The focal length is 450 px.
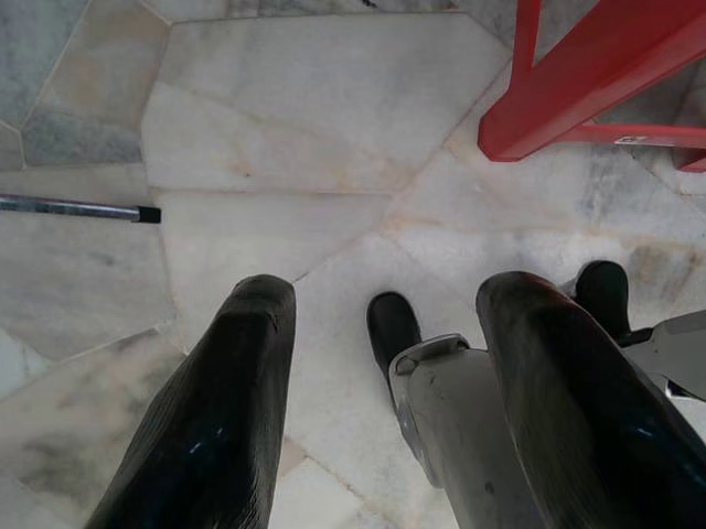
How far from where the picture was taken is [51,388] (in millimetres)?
640

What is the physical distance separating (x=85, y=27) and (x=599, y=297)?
81.6 cm

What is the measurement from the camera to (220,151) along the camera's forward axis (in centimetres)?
63.5

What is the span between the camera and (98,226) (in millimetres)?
631

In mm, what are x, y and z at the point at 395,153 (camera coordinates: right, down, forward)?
(53, -155, 639)

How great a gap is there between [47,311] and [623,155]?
847mm

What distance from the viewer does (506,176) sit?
64.1cm

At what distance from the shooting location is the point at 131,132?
0.63 meters

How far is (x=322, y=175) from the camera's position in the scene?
63.8 centimetres

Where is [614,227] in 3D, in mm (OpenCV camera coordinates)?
(368, -50, 643)

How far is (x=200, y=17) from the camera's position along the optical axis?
0.63 metres

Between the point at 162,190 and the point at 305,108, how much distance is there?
0.759 feet

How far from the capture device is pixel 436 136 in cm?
63.8

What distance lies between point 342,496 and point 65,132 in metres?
0.65

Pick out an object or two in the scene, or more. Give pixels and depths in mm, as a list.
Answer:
- marble floor (275, 121): 635 mm
